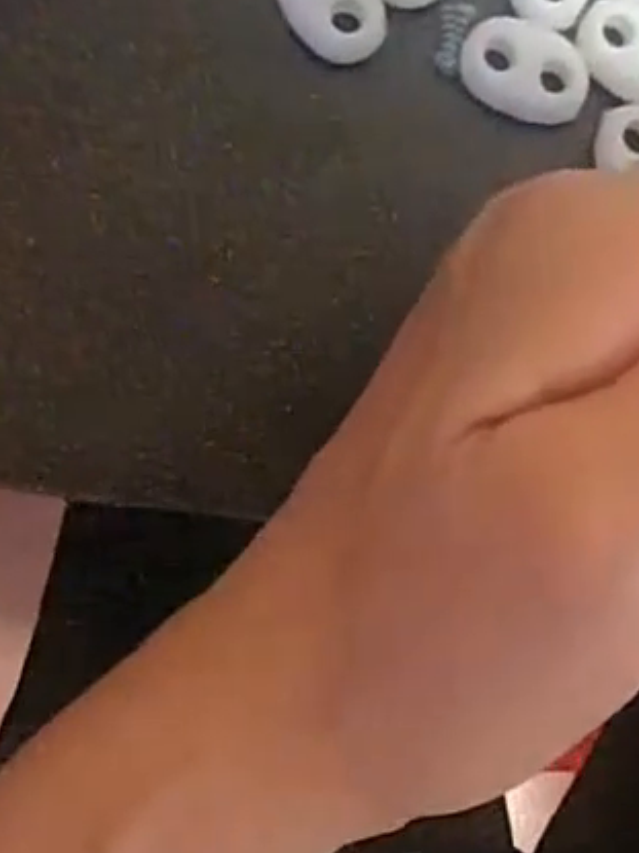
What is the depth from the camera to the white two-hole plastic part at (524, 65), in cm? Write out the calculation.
Opposite edges: (459, 71), (587, 71)
Physical size parallel to the image plane ≈ 2.2 cm
Size in pixels = 587 - 459 = 128 px
Focal length ≈ 1150 px
Distance = focal length · physical size / size in pixels = 1150 · 2.2 / 128 = 19.8 cm
